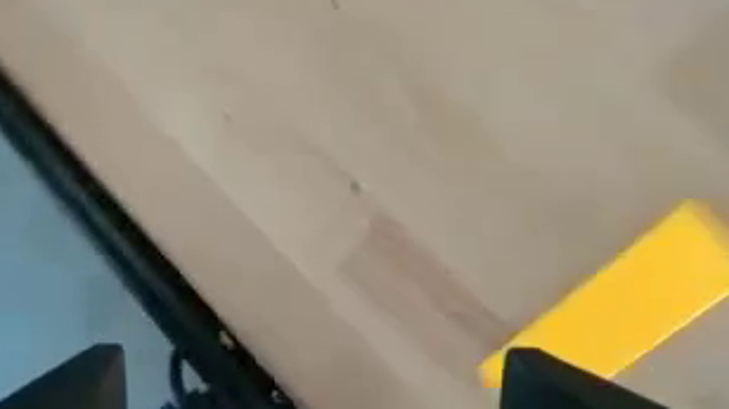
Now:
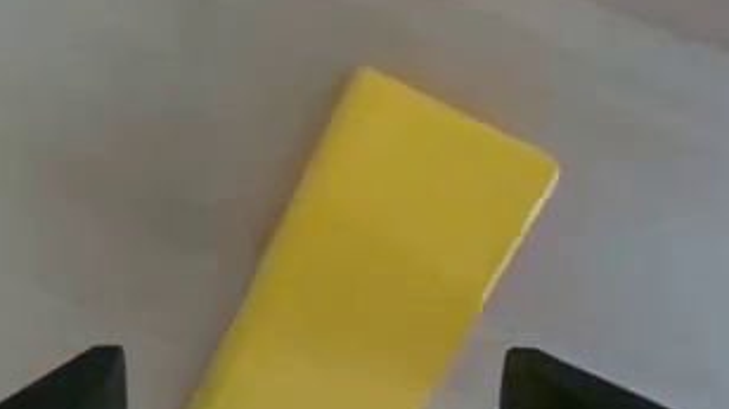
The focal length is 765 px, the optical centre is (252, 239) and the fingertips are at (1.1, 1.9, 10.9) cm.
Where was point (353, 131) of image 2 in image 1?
[666, 228]
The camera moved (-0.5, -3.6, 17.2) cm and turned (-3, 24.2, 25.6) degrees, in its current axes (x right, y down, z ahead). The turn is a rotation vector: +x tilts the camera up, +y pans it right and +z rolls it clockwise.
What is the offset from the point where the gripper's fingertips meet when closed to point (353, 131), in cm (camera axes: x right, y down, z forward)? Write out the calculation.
In image 1: (666, 228)
Lens distortion: small
Corrected for the turn = (666, 228) rotated by (3, -24.2, -25.6) degrees = (272, 100)
Parallax in x = 272 - 353 = -81 px
Pixels from centre = 272 - 252 = 20 px
Depth = (focal length * move right - pixels from centre * move ahead) / parallax = (765 * (-0.5) - 20 * 17.2) / (-81) = (-382.5 - 344) / (-81) = -726.5 / (-81) = 9.0 cm
Right of the camera = (x - centre x) * depth / focal length = (353 - 252) * 9.0 / 765 = 1.2 cm
Down from the camera = (y - centre y) * depth / focal length = (131 - 239) * 9.0 / 765 = -1.3 cm
From the fingertips = (right, down, depth) - fingertips = (1.2, -1.3, 9.0) - (1.1, 1.9, 10.9) = (0.1, -3.2, -1.9) cm
Between the fingers? no
